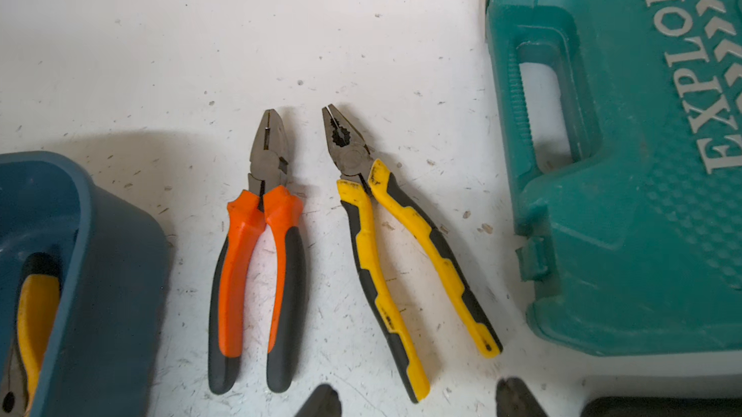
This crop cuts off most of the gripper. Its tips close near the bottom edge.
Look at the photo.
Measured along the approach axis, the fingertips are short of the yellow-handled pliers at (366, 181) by 13 centimetres.
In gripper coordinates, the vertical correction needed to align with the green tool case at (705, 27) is 9 centimetres up.
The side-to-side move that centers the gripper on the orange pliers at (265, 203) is 10 centimetres left.
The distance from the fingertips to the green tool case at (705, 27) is 21 centimetres.
